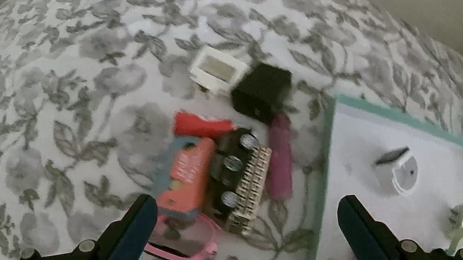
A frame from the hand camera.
- the black charger cube grip opening: 2 in
